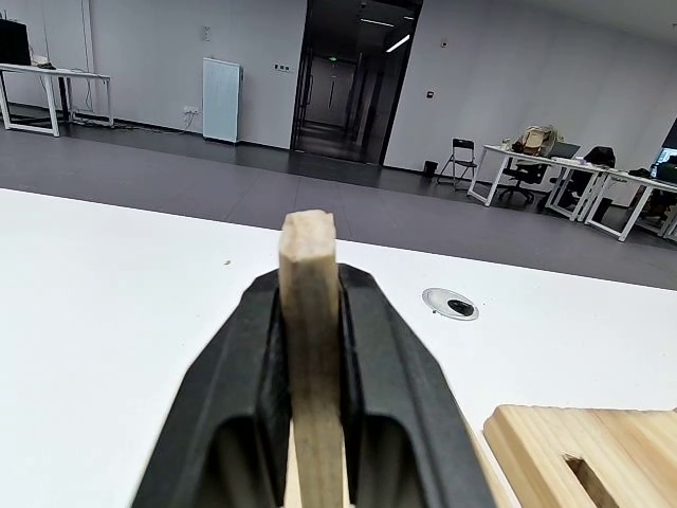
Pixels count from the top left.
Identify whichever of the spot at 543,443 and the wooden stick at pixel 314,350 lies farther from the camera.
the spot at 543,443
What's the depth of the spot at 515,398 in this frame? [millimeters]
~272 mm
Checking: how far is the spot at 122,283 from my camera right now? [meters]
~0.310 m
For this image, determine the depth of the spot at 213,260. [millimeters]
~368 mm
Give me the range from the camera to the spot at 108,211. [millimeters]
~435 mm
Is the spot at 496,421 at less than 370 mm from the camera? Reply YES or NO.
YES
